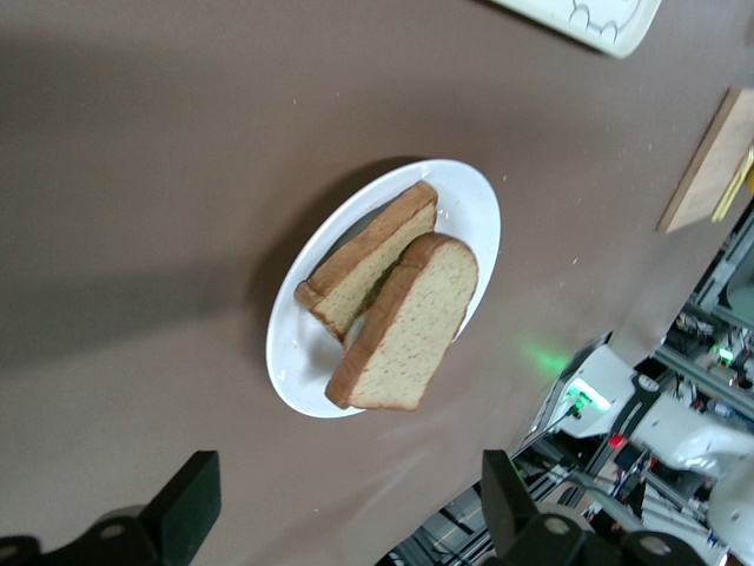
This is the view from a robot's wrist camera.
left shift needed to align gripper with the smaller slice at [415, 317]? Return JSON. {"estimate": false}
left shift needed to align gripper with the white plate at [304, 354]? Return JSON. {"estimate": true}
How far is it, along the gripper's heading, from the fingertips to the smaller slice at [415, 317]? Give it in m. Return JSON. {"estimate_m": 0.166}
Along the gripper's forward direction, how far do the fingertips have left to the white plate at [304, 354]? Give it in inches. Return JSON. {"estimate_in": 6.3}
